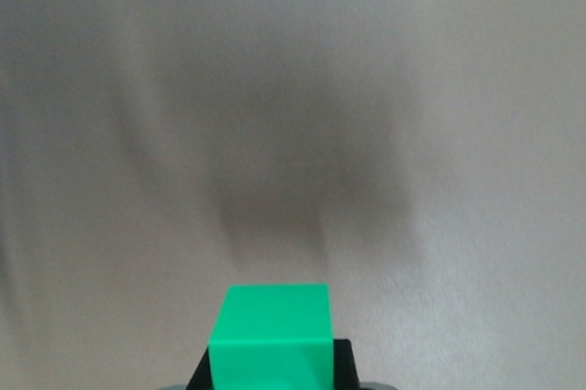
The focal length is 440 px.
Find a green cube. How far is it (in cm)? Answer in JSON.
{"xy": [272, 342], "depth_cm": 12.1}
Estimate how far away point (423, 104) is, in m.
0.219
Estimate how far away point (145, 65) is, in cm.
23.5
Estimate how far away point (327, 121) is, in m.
0.226
